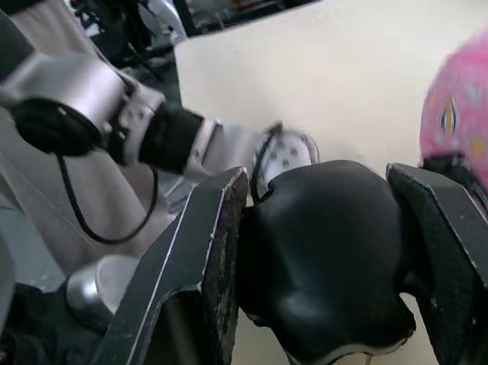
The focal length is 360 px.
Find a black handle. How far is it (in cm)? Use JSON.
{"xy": [324, 267], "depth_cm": 7.0}
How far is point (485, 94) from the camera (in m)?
0.233
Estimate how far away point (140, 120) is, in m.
0.296
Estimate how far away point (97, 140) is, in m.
0.289
